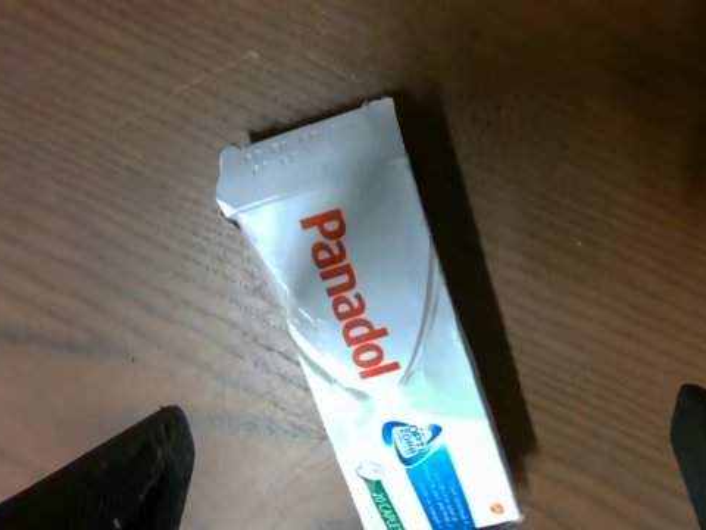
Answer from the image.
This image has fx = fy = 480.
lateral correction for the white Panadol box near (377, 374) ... 0.013 meters left
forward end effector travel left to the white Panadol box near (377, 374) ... 0.034 meters
